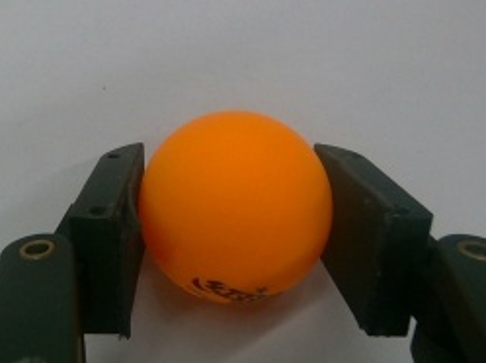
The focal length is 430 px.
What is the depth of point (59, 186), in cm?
11.7
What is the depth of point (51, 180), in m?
0.12
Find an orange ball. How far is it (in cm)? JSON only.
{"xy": [235, 194], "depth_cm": 7.0}
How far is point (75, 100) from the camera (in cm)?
13.2
